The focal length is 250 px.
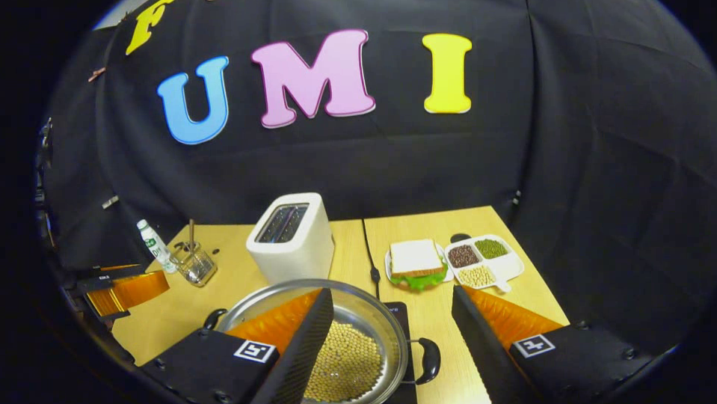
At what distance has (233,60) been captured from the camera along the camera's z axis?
1.960 ft

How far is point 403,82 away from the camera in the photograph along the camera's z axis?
0.66 m

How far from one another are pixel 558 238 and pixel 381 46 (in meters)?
1.00

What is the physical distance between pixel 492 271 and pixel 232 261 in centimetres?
70.7

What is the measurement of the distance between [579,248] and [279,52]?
1.28 m

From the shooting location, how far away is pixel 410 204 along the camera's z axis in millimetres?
891

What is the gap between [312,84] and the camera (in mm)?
666

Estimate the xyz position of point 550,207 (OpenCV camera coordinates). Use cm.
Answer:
(71.5, 3.9, 70.0)

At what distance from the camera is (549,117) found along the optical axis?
0.61 meters

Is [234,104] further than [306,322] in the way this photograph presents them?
Yes

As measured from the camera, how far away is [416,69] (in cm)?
63.7

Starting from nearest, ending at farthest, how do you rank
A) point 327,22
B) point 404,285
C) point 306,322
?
point 306,322, point 404,285, point 327,22

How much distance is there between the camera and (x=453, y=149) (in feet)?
2.55

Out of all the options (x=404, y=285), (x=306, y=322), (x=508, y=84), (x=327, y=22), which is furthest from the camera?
(x=508, y=84)

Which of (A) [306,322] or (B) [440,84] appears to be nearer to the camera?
(A) [306,322]

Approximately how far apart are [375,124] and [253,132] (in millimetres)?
414

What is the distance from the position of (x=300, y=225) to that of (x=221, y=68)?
2.190 feet

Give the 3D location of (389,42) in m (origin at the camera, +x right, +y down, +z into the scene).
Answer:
(0.080, -0.558, 0.591)

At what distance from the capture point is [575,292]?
58.4 cm

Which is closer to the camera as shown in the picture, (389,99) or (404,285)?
(404,285)

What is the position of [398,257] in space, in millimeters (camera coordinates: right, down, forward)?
(87, 141, 519)

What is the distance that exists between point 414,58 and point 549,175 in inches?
26.64

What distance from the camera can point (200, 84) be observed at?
0.61 metres
